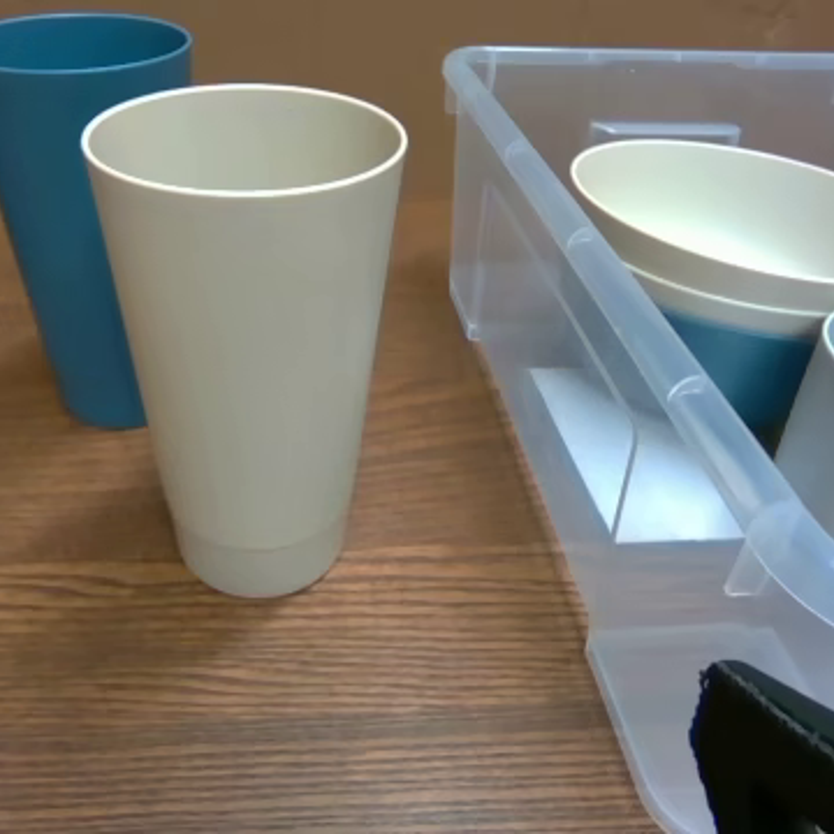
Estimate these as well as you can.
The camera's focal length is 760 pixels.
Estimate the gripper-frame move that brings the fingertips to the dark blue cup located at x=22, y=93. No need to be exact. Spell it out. Left by eleven centimetres, up by six centimetres and forward by twenty-one centimetres.
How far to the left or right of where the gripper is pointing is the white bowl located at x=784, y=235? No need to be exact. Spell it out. Right by twenty-five centimetres.
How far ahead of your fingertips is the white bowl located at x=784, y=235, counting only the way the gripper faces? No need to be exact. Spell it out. Thirty-four centimetres.
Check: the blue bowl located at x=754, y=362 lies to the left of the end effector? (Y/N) N.
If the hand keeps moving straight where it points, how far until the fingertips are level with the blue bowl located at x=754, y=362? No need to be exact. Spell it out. Twenty-two centimetres.
